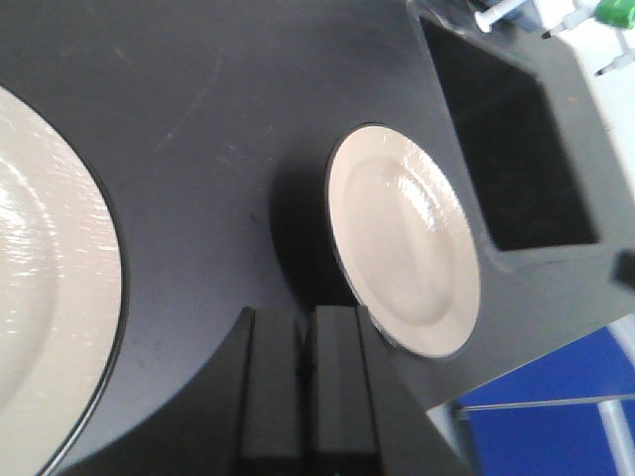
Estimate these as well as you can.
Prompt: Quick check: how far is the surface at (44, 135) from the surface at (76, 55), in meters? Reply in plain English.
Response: Between the surface at (44, 135) and the surface at (76, 55), the distance is 0.116m.

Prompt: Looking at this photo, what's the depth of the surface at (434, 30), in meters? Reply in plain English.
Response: The range from the camera to the surface at (434, 30) is 0.835m.

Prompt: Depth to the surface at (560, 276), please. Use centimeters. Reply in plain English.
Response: The surface at (560, 276) has a depth from the camera of 79.2cm.

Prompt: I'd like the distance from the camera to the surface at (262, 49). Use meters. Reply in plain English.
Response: The camera is separated from the surface at (262, 49) by 0.492m.

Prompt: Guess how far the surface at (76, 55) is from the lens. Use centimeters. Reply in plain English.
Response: The surface at (76, 55) appears at a camera distance of 34.7cm.

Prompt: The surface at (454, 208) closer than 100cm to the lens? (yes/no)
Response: yes

